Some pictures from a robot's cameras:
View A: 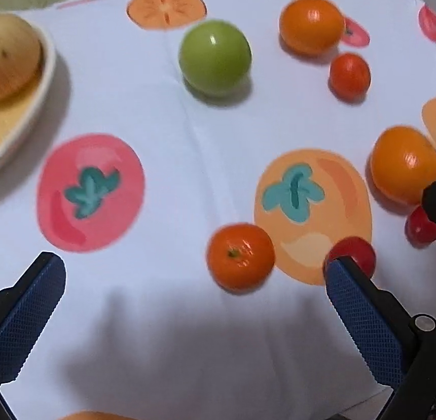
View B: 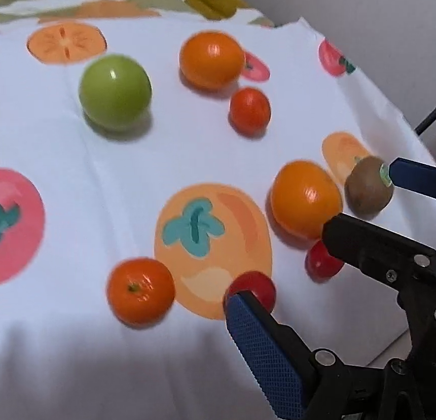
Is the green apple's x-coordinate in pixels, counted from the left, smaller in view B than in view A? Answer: yes
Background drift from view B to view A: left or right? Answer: right
